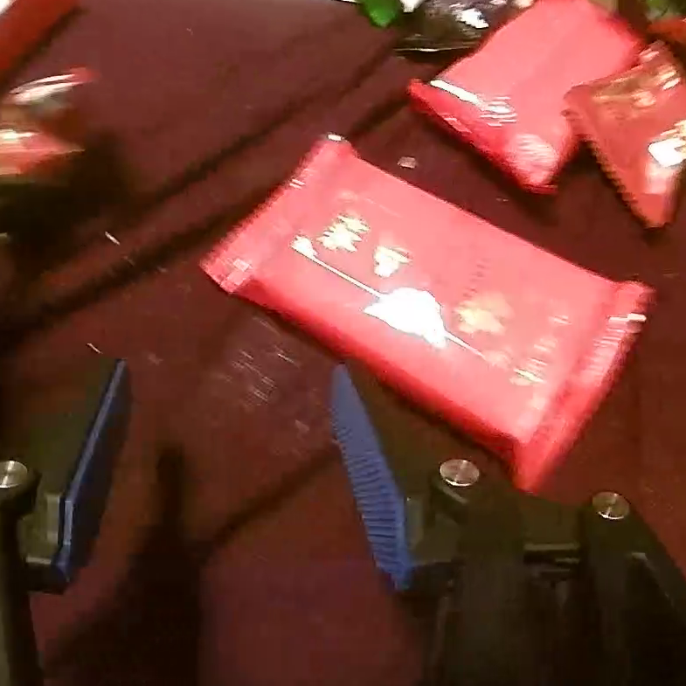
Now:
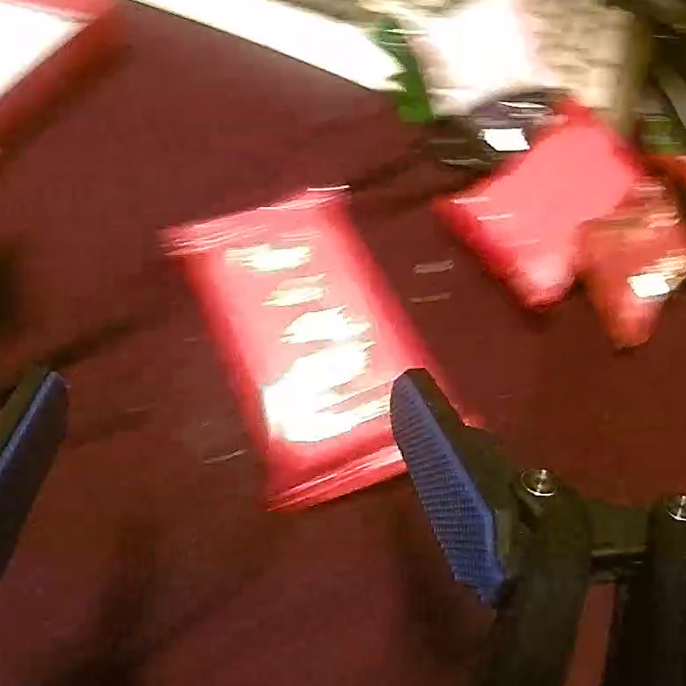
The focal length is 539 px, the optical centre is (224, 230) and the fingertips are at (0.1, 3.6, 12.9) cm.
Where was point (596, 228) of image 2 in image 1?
[588, 96]
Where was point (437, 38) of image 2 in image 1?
out of view
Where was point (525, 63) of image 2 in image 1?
out of view
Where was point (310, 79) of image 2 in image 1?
[267, 2]
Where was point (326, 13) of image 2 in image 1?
out of view
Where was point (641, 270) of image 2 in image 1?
[651, 137]
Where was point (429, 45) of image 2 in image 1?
out of view
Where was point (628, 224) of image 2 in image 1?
[624, 89]
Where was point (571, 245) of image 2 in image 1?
[564, 118]
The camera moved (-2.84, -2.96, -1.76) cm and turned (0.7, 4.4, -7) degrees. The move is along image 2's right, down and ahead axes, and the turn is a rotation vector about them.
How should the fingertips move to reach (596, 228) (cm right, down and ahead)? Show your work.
Same point in image 1: (588, 96)
Lens distortion: too large to triangulate
Depth by eye ≈ 18.2 cm
Right of the camera ≈ 15.2 cm
Down from the camera ≈ -0.1 cm
From the fingertips = (right, down, depth) − fingertips = (15.2, -0.1, 18.2) − (0.1, 3.6, 12.9) = (15.1, -3.7, 5.3) cm
Between the fingers? no
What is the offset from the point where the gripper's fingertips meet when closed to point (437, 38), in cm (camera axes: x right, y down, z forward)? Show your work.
Same point in image 1: out of view, so can't triangulate
Depth by eye ≈ 22.1 cm
Right of the camera ≈ 9.7 cm
Down from the camera ≈ -8.7 cm
From the fingertips = (right, down, depth) − fingertips = (9.7, -8.7, 22.1) − (0.1, 3.6, 12.9) = (9.6, -12.3, 9.2) cm
Between the fingers? no
